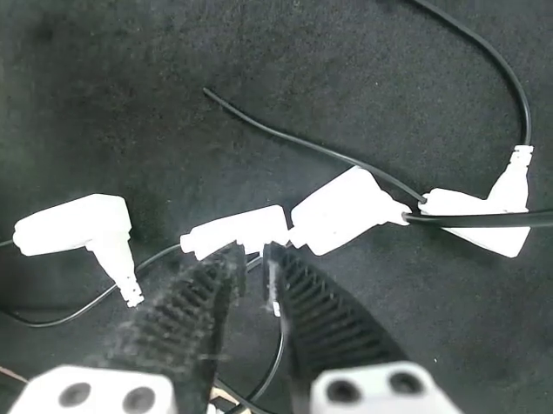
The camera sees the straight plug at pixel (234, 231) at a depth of 210 mm.
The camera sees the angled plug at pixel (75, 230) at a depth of 193 mm.
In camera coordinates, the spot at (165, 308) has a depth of 102 mm.
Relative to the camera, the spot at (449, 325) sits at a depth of 254 mm.
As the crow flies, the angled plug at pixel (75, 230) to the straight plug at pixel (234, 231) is 78 mm.
